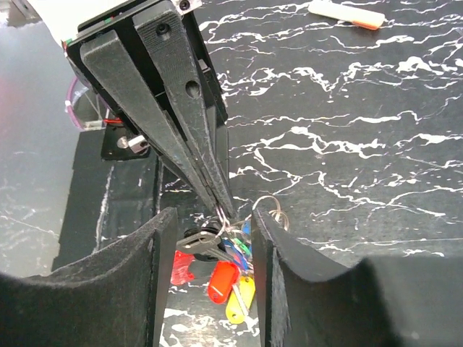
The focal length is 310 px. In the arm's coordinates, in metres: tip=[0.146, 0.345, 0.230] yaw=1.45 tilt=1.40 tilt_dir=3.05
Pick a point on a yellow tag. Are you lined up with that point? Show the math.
Yellow tag: pixel (236, 316)
Spot straight below the gripper: (227, 246)
Gap right in the picture ≈ -0.013 m, ignoring height (the point only appears right of the landing spot because of the viewpoint)
Gap up in the picture ≈ -0.024 m
Picture right, in the arm's axes = (cos(yaw), sin(yaw)) = (cos(1.45), sin(1.45)) = (0.121, 0.993)
Picture up, in the arm's axes = (-sin(yaw), cos(yaw)) = (-0.993, 0.121)
Move = gap right × picture right + gap up × picture up = -0.013 × (0.121, 0.993) + (-0.024) × (-0.993, 0.121) = (0.022, -0.016) m
Goal = tip + move = (0.146, 0.345) + (0.022, -0.016) = (0.168, 0.329) m
Length of the move = √(0.022² + (-0.016)²) = 0.027 m
Lined up (within 0.02 m)? 0.027 ≥ 0.02, so no
